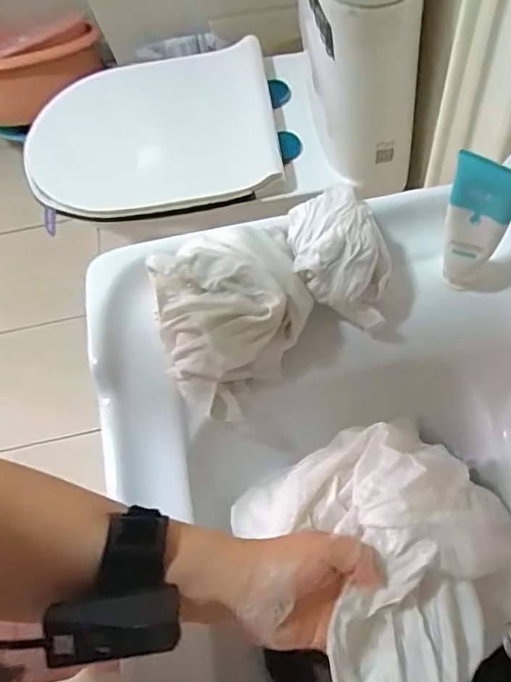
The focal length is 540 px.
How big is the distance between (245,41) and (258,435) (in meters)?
0.824

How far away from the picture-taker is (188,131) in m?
1.199

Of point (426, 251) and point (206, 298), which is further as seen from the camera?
point (426, 251)

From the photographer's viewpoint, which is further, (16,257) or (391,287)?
(16,257)

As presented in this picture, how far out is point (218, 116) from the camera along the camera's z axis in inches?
44.90

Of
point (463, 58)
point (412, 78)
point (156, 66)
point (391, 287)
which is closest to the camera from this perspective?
point (391, 287)

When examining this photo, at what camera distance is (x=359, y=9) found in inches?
25.67

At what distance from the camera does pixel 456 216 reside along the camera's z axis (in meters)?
0.454

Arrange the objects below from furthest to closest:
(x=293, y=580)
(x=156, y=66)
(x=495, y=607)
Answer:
(x=156, y=66)
(x=495, y=607)
(x=293, y=580)

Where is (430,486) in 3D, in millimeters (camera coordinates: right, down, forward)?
(140, 113, 400)

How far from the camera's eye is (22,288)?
4.952 ft

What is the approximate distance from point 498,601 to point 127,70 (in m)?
1.094

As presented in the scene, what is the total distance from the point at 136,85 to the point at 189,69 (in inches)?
4.50

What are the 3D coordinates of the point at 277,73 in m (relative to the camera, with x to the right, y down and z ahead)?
(0.061, -0.513, 1.066)

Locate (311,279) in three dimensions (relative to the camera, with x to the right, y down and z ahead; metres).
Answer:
(0.059, -0.057, 0.502)

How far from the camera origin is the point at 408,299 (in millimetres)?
523

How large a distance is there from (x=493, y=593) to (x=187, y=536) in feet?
0.791

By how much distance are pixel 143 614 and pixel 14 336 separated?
4.222ft

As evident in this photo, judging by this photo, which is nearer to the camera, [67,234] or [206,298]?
[206,298]

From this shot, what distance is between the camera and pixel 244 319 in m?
0.482

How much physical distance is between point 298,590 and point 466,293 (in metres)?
0.325

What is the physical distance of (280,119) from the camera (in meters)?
1.080

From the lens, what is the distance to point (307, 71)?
1.024 m
